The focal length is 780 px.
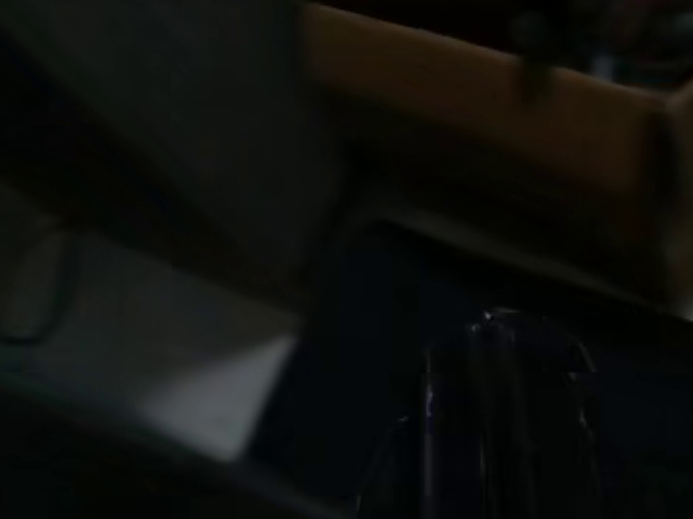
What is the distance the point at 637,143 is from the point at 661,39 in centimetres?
8.4

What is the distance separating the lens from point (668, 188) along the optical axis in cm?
63.3

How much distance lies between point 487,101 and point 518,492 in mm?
615

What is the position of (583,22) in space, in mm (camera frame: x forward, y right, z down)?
(589, 187, -187)

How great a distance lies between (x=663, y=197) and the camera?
633 millimetres

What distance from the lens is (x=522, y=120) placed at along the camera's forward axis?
0.645 meters

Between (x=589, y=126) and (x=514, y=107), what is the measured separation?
0.069m

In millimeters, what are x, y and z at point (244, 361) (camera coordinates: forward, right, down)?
(941, -118, 118)

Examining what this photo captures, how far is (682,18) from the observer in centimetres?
56.4

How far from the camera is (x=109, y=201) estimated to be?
870mm

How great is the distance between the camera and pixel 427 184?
901 millimetres

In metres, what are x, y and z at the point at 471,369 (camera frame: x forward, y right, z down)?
(0.088, 0.014, 0.012)

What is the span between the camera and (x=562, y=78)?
1.937 ft

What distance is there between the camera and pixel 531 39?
584 mm

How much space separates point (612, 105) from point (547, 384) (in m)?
0.540

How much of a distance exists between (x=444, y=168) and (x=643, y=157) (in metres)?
0.261

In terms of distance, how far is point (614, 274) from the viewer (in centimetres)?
79.7
